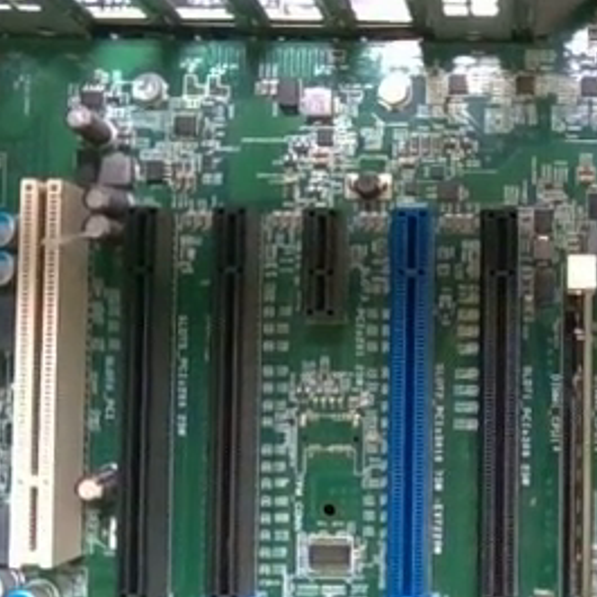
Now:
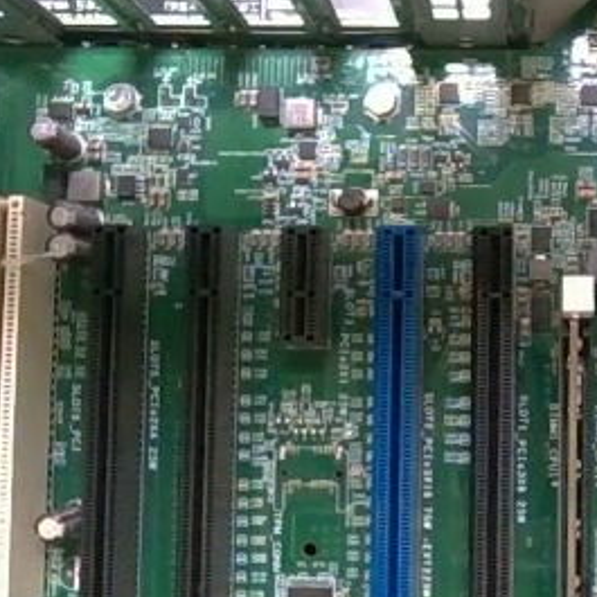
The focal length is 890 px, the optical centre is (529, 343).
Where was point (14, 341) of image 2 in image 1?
[54, 315]
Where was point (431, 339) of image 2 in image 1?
[441, 314]
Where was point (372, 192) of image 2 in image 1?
[386, 177]
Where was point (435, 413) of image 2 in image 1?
[445, 383]
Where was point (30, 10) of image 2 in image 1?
[64, 3]
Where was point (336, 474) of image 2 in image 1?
[354, 439]
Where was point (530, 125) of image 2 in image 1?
[534, 114]
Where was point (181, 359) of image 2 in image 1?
[208, 332]
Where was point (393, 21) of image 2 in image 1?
[406, 16]
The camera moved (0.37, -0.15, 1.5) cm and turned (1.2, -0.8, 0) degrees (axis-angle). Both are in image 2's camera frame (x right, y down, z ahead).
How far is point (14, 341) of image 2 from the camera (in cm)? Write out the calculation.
In image 1: (54, 315)
Lens distortion: too large to triangulate
Depth ≈ 18.2 cm
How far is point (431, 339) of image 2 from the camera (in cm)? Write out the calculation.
In image 1: (441, 314)
Lens distortion: small
Without the rotation = (441, 314) rotated by (-1.2, 0.8, 0) degrees = (454, 333)
Disparity in x = 454 - 431 = 23 px
Pixels from centre = 454 - 529 = -75 px
Depth = (focal length × move right - pixels from centre × move ahead) / disparity = (890 × 0.37 - (-75) × 1.5) / 23 = (329.3 - (-112.5)) / 23 = 441.8 / 23 = 19.2 cm
